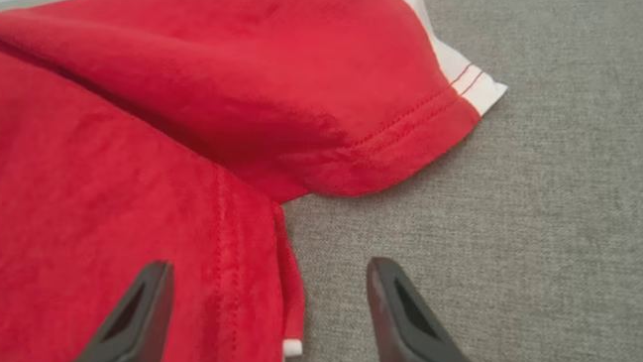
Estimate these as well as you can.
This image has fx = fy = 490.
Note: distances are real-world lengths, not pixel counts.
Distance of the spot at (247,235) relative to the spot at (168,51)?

6.4 cm

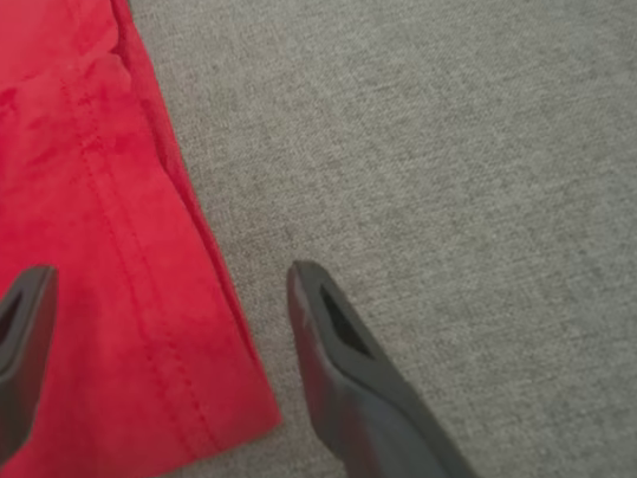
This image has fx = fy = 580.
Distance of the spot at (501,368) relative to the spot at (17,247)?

11.9 cm

